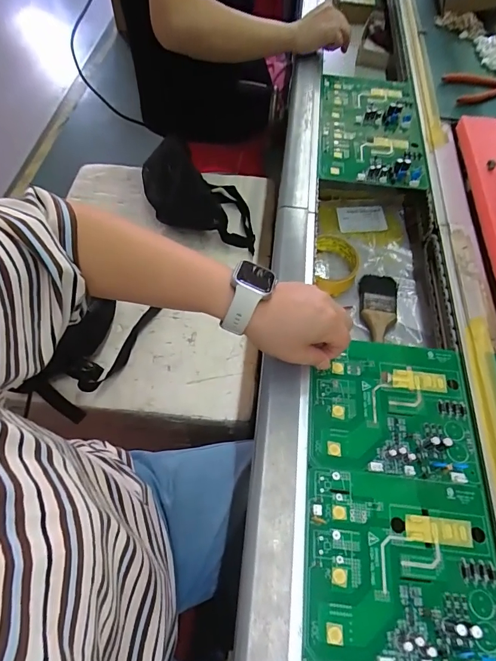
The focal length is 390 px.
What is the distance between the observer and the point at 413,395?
401 mm

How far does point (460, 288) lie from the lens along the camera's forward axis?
1.509ft

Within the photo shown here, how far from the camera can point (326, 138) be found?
23.96 inches

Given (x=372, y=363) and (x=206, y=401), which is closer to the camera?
(x=372, y=363)

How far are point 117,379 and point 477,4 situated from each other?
3.324ft

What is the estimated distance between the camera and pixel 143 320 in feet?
2.29

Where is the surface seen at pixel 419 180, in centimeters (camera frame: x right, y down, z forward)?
(24.5, -21.4, 56.2)

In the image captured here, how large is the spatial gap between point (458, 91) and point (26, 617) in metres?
0.87

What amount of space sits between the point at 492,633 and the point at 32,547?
0.34 m

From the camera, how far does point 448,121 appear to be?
63.3 centimetres

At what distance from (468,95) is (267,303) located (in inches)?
23.57

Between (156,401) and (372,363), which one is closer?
(372,363)

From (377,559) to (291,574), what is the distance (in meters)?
0.07

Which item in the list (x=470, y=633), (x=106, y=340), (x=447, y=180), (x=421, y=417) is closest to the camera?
(x=470, y=633)

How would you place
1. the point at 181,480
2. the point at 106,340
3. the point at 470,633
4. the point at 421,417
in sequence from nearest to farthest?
1. the point at 470,633
2. the point at 421,417
3. the point at 181,480
4. the point at 106,340

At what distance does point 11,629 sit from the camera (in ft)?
0.63

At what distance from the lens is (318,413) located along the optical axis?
1.267 ft

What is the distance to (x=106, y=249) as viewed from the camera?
0.35m

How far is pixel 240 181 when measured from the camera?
0.89 m

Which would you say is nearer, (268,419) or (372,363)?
(268,419)

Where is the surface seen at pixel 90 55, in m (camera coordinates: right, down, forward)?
(-0.739, -1.291, 1.846)

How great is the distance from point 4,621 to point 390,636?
0.882 ft

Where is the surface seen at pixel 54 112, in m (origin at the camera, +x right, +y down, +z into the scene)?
(-0.903, -1.015, 1.834)
